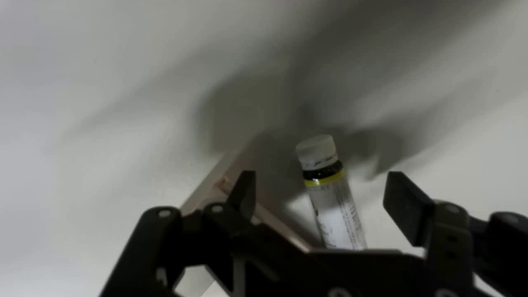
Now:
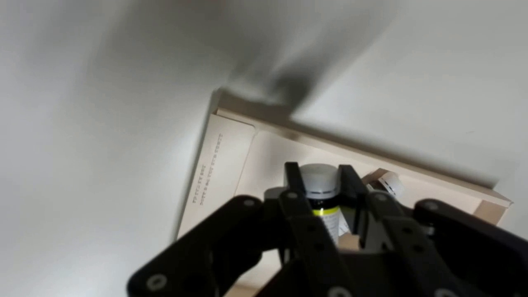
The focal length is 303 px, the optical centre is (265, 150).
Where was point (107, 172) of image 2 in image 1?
[20, 262]
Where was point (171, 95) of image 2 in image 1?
[134, 191]
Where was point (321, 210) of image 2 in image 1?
moved
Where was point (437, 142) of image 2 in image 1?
out of view
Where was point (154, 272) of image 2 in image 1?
on the gripper
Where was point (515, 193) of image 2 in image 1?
out of view
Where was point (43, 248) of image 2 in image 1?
out of view
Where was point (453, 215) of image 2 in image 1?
on the gripper
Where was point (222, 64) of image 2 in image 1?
[208, 172]
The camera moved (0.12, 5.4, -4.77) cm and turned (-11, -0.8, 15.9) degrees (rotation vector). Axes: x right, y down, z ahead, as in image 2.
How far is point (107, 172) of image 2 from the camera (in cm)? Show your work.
Match in image 1: (20, 262)
Lens distortion: small
Corrected for the turn = (20, 262) rotated by (11, 0.8, -15.9) degrees = (72, 256)
Shift in y = 256 - 172 = 84 px
Pixels from centre = 256 - 150 = 106 px
Depth = (focal length * move down - pixels from centre * move ahead) / shift = (303 * 5.4 - 106 * (-4.77)) / 84 = (1636.2 - (-505.62)) / 84 = 2141.82 / 84 = 25.5 cm
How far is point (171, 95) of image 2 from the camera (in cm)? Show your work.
Match in image 1: (134, 191)
Lens distortion: small
Corrected for the turn = (134, 191) rotated by (11, 0.8, -15.9) degrees = (149, 166)
Shift in y = 166 - 95 = 71 px
Pixels from centre = 166 - 150 = 16 px
Depth = (focal length * move down - pixels from centre * move ahead) / shift = (303 * 5.4 - 16 * (-4.77)) / 71 = (1636.2 - (-76.32)) / 71 = 1712.52 / 71 = 24.1 cm
